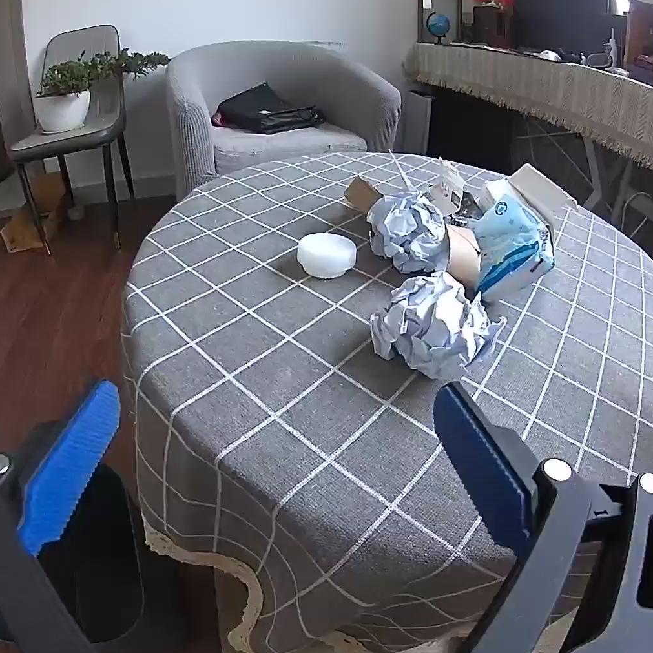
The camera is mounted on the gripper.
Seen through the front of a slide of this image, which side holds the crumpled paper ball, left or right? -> right
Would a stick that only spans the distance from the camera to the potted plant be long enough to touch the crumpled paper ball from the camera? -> yes
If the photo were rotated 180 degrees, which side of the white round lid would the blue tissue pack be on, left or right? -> left
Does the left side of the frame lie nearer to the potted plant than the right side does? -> yes
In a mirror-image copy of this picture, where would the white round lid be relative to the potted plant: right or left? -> left
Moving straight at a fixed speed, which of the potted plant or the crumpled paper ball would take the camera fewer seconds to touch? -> the crumpled paper ball
